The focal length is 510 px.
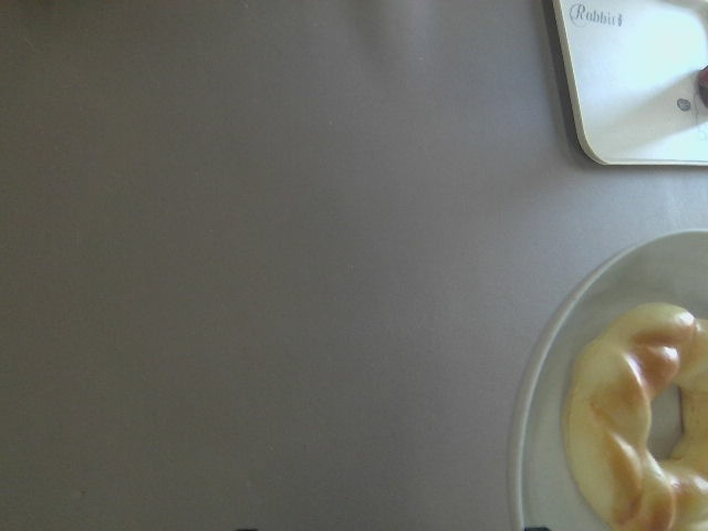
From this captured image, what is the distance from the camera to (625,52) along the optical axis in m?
0.58

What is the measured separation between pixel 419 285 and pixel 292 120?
0.17m

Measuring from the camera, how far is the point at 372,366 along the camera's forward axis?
1.280 ft

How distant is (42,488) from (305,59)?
34.1 cm

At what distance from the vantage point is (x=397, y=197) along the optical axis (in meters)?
0.42

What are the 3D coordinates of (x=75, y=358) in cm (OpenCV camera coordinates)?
(-16.6, 5.4, 30.7)

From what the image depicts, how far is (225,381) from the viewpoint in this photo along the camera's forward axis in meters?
0.34

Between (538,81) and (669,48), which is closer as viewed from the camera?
(538,81)

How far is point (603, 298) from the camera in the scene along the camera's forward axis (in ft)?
0.73

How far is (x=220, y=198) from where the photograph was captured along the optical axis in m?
0.36

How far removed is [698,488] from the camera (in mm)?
214

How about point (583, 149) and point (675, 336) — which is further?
point (583, 149)

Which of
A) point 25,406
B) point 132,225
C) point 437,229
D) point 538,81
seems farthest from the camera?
point 538,81

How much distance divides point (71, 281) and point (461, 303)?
291mm

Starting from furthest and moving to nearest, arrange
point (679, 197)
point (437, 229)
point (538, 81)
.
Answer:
point (679, 197), point (538, 81), point (437, 229)

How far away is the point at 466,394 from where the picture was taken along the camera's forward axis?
1.388 feet

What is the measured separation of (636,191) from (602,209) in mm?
62

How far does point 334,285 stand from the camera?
387 millimetres

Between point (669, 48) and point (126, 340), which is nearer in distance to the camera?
point (126, 340)

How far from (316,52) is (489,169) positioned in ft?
0.60

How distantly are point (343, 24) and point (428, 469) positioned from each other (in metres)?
0.36

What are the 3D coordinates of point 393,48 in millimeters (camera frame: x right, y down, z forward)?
(33, -191, 445)

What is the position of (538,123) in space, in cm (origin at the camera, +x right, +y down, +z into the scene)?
(18.1, -14.3, 50.7)
